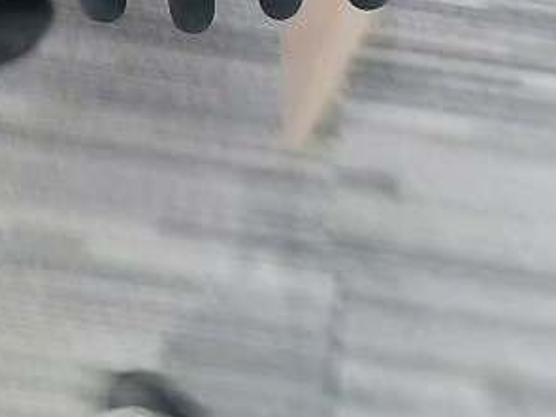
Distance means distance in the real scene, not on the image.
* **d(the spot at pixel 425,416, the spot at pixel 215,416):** 206 mm.
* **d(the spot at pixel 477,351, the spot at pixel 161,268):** 326 mm.
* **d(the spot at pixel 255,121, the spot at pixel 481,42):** 256 mm.
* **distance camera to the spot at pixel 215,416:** 624 mm.
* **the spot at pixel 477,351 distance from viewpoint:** 652 mm.
